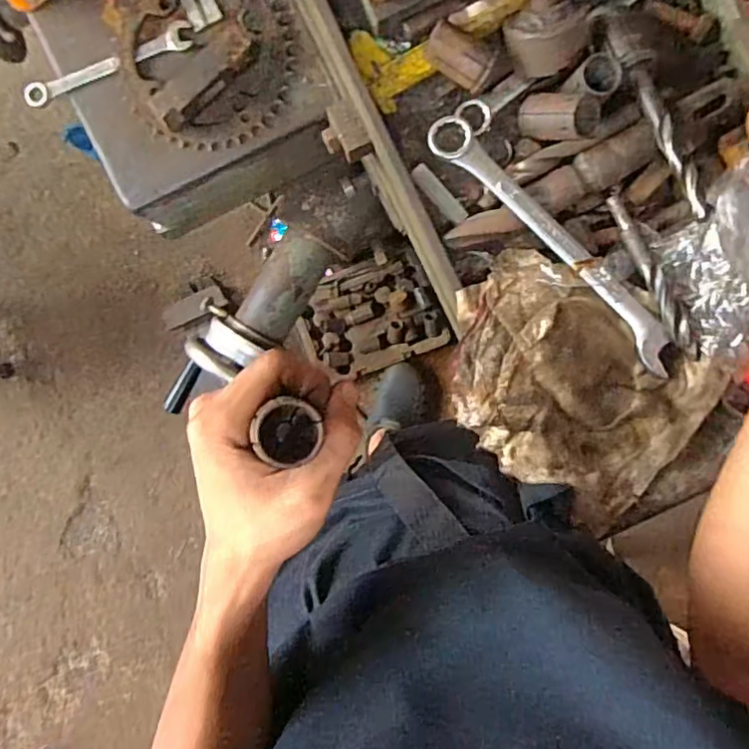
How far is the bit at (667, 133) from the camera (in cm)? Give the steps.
Opposite edges: (634, 69), (705, 217)
Real size across the line of sight ~ 11.6 cm
Size in the image = sqrt((705 - 634)**2 + (217 - 69)**2) = 164 px
Focal length ~ 600 px
Distance from the camera = focal length * real size / size in the image = 600 * 11.6 / 164 = 42.4 cm
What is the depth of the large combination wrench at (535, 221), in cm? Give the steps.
Opposite edges: (445, 116), (670, 342)
Real size across the line of sight ~ 23.6 cm
Size in the image = sqrt((670 - 445)**2 + (342 - 116)**2) = 319 px
Distance from the camera = focal length * real size / size in the image = 600 * 23.6 / 319 = 44.4 cm
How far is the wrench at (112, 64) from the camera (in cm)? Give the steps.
Opposite edges: (23, 98), (192, 32)
Real size across the line of sight ~ 16.2 cm
Size in the image = sqrt((192 - 23)**2 + (98 - 32)**2) = 181 px
Distance from the camera = focal length * real size / size in the image = 600 * 16.2 / 181 = 53.7 cm
